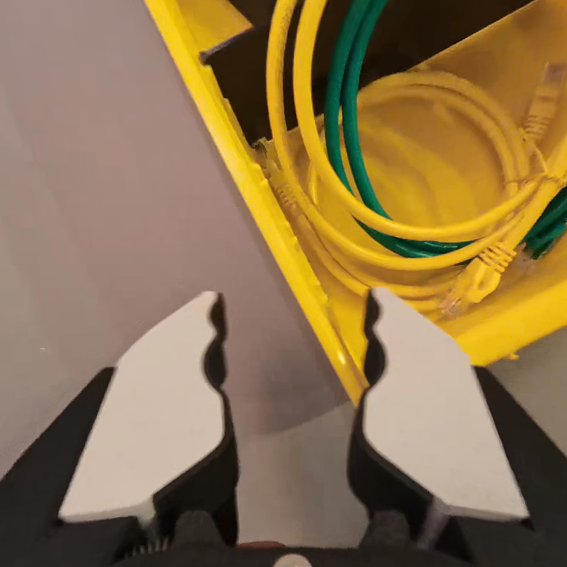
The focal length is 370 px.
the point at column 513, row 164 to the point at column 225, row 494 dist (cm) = 20.7
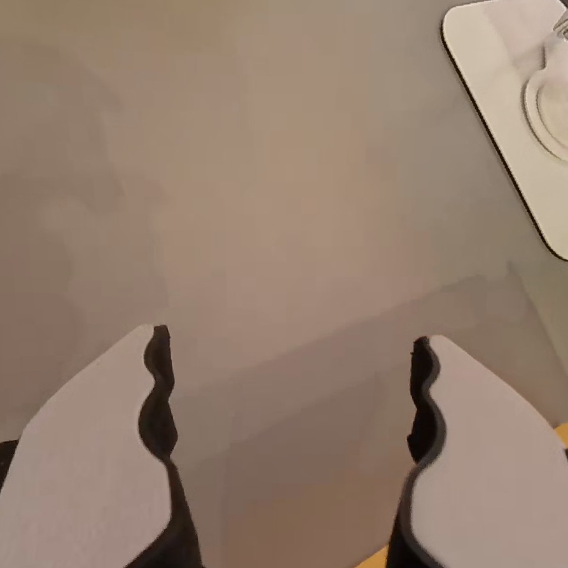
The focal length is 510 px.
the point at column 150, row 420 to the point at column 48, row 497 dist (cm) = 2.3
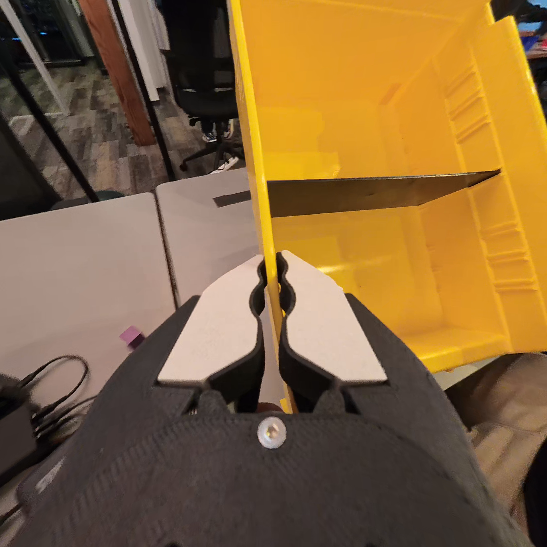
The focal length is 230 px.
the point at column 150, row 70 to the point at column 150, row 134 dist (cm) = 140.8
